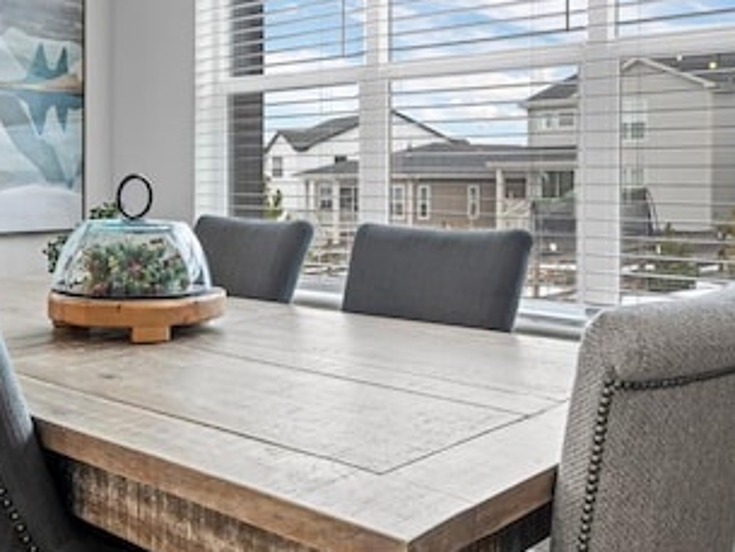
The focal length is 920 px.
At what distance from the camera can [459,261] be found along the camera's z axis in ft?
7.79

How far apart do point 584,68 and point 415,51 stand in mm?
666

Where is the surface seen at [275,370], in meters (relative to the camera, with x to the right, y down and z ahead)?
(-0.17, 0.17, 1.71)

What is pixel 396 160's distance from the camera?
339cm

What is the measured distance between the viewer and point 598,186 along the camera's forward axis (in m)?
2.85

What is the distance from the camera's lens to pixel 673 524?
1.17 m

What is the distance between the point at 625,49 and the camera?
2.75 metres

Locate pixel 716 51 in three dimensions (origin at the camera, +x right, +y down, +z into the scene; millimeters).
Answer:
(967, -627, 2600)

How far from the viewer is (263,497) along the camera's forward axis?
3.53 ft

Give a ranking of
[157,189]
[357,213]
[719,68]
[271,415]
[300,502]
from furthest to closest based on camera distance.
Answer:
[157,189]
[357,213]
[719,68]
[271,415]
[300,502]

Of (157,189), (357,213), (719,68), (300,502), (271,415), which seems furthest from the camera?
(157,189)

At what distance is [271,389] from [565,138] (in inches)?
66.4

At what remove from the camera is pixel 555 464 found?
122 centimetres

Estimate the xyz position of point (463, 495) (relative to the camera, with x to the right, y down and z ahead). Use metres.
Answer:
(0.11, 0.25, 1.09)

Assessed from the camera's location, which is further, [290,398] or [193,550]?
[290,398]

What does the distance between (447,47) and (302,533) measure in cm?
240

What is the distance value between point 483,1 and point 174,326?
1.65 m

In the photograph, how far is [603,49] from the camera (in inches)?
110

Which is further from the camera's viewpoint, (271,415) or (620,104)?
(620,104)

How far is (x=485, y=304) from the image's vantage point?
7.57 ft

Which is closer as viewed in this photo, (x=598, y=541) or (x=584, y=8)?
(x=598, y=541)

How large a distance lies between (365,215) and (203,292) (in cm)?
149

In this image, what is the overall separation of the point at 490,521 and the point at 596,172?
1937 millimetres
